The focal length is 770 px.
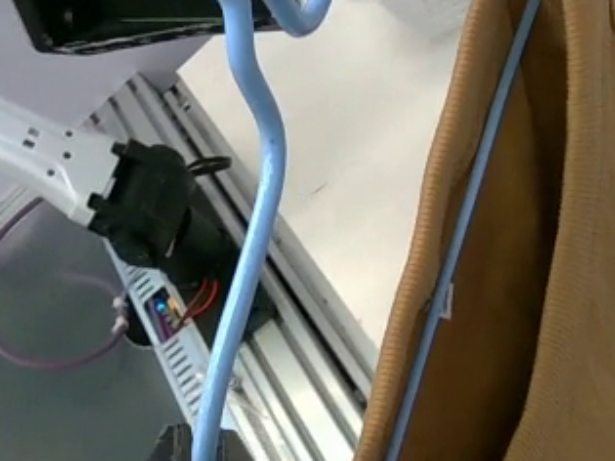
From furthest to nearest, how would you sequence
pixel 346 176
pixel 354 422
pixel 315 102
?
pixel 315 102
pixel 346 176
pixel 354 422

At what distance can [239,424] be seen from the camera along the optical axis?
0.612 metres

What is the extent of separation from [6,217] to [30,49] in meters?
0.209

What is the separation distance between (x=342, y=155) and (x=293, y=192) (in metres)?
0.054

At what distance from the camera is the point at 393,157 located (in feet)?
2.212

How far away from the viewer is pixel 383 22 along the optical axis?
759 millimetres

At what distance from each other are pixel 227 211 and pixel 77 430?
0.254 m

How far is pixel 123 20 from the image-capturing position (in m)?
0.237

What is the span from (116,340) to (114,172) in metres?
0.201

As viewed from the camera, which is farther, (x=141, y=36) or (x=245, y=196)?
(x=245, y=196)

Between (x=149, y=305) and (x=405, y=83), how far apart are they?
0.309m

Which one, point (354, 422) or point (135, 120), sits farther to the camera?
point (135, 120)

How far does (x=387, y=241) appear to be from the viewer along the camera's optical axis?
24.99 inches

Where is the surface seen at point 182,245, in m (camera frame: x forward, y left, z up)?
(0.648, 0.107, -0.013)

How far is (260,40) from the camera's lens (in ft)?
2.741

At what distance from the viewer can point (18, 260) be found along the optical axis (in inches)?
33.96

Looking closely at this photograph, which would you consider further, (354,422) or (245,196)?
(245,196)

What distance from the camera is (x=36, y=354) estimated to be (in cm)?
77.3

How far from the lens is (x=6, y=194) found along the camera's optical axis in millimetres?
920

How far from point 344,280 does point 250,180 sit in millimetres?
164

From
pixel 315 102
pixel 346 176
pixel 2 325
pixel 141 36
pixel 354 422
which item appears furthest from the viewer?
pixel 2 325

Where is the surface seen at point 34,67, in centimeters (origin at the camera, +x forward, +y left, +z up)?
(84.8, 30.4, 18.1)

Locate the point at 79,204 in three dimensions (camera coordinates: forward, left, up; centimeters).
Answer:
(58.2, 17.6, 2.1)
